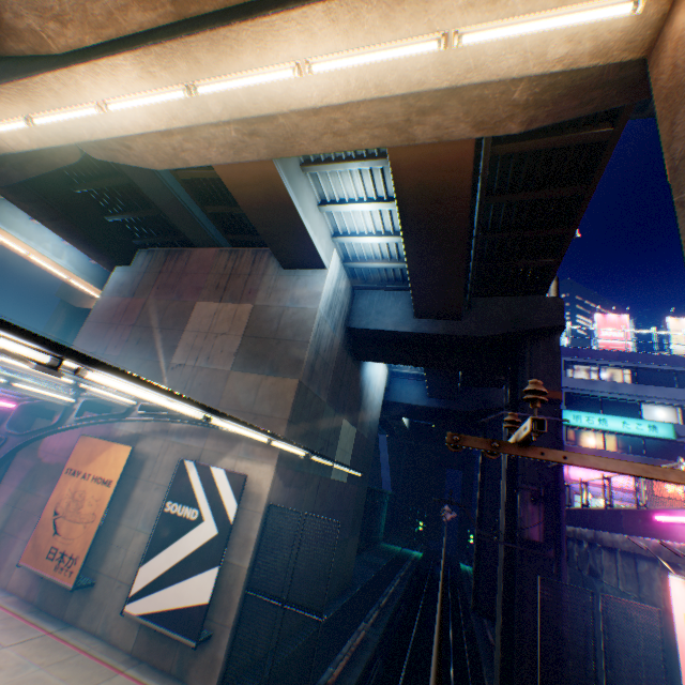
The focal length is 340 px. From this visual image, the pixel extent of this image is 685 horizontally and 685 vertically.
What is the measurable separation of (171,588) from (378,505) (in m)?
34.4

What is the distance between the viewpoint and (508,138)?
9.51 meters

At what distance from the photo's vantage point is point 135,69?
6695 mm

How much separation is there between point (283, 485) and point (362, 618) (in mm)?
10633

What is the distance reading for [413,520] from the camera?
53.6 meters

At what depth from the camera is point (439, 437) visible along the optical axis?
146ft

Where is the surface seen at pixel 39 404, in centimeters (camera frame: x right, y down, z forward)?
(-1210, 245, 1366)

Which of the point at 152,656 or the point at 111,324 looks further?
the point at 111,324

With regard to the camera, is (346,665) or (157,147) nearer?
(157,147)

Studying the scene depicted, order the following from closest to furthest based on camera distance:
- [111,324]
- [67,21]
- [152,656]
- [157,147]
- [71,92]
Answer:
[67,21], [71,92], [157,147], [152,656], [111,324]

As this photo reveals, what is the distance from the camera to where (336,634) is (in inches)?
579

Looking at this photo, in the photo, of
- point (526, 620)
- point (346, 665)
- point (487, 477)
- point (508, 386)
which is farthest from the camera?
point (487, 477)

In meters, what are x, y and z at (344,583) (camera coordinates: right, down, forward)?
(0.10, 14.73, 20.91)

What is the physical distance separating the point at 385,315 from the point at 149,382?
1351 centimetres

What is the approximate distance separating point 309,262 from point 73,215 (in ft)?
35.9

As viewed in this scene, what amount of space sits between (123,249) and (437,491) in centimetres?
6199

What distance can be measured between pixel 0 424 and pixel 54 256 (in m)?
10.5

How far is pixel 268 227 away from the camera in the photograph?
1262 cm

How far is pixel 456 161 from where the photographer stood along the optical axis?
8625mm

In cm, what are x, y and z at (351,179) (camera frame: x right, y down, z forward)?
(31, -558, 1171)

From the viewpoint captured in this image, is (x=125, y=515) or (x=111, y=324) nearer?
(x=125, y=515)

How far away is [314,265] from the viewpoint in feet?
46.9

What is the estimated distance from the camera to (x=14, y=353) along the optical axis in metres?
3.54
